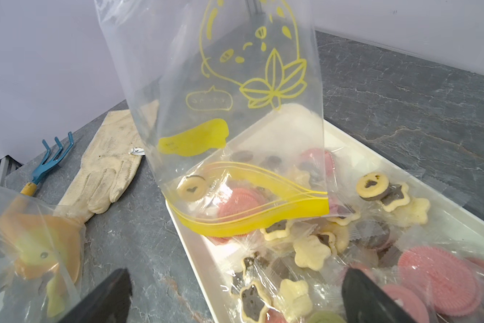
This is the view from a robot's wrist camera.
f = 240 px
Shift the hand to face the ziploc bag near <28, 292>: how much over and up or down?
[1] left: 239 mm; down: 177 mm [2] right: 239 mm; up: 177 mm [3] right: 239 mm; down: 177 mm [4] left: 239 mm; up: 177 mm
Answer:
[1]
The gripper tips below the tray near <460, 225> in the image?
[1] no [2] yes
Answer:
[2]
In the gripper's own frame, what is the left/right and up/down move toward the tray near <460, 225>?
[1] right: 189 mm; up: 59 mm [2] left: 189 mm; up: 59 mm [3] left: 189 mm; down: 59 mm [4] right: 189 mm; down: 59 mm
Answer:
[4]
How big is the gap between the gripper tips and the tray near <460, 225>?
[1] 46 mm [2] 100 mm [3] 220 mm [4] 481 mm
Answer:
[3]
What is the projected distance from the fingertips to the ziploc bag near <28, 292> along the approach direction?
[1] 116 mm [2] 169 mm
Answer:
[1]
